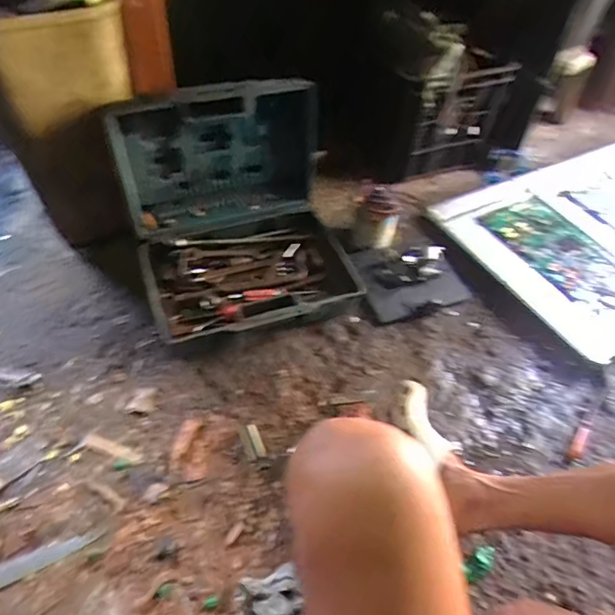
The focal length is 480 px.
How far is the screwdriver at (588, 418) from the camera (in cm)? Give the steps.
Edges: (607, 379), (569, 464)
True span across the view ~ 17.9 cm
Span in the image = sqrt((607 - 569)**2 + (464 - 379)**2) = 93 px
Depth = focal length * true span / span in the image = 480 * 17.9 / 93 = 92.4 cm
